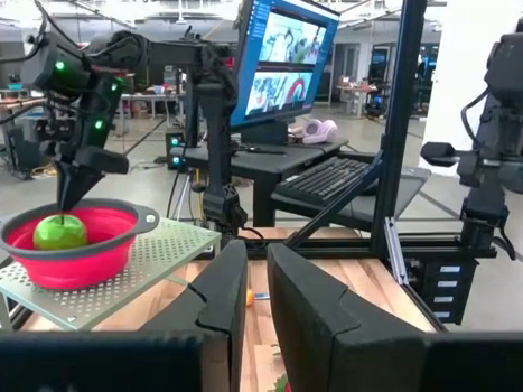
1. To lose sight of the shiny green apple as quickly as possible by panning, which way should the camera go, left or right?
right
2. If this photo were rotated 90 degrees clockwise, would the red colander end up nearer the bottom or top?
top
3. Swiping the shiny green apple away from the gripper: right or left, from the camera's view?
left
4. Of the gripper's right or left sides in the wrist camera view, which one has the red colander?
left
